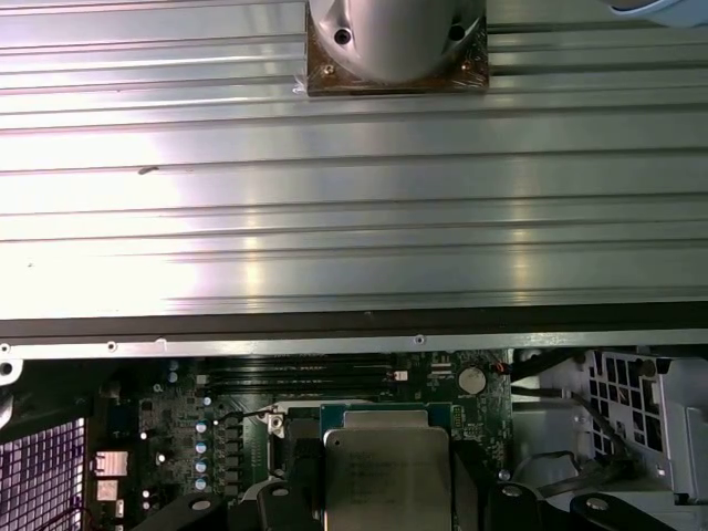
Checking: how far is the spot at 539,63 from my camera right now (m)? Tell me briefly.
Roughly 0.378 metres from the viewpoint.
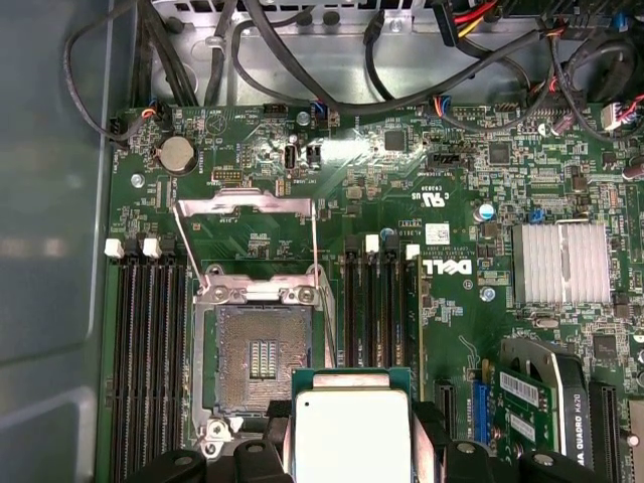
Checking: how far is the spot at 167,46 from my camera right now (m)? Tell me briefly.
Roughly 0.240 metres from the viewpoint.
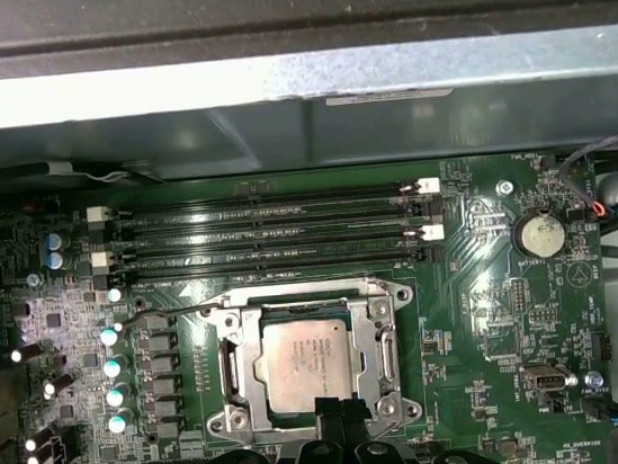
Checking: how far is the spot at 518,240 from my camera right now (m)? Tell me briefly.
Roughly 0.208 metres from the viewpoint.
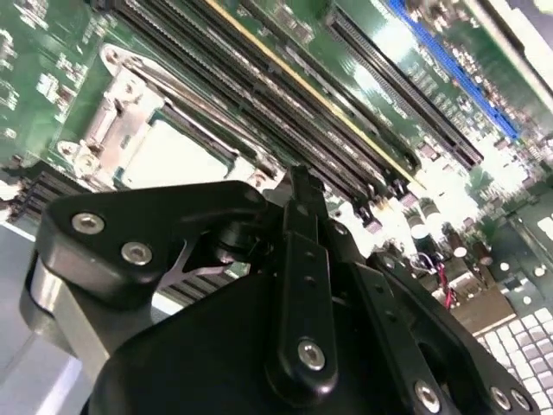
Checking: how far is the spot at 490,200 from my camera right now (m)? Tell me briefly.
Roughly 0.167 metres from the viewpoint.
